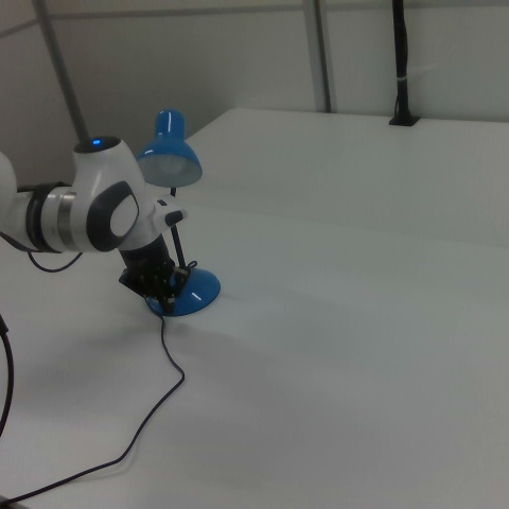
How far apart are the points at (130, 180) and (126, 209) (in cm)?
5.7
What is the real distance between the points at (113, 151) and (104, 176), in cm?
4.2
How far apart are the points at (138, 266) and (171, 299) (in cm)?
11.4
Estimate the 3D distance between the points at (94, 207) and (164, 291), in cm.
26.9
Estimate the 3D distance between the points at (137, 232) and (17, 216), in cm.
17.8
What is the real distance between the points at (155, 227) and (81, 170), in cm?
15.8
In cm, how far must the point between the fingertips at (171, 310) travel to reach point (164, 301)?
2.4
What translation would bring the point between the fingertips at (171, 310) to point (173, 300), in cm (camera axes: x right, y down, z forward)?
1.0, -2.0, -2.7
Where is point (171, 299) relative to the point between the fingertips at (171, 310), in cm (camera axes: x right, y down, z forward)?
0.7, -2.2, -3.1
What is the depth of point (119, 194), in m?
0.930
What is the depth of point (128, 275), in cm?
113.3
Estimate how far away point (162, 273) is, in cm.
110.7
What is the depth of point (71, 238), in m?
0.904
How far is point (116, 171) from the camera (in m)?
0.945
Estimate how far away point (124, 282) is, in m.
1.136
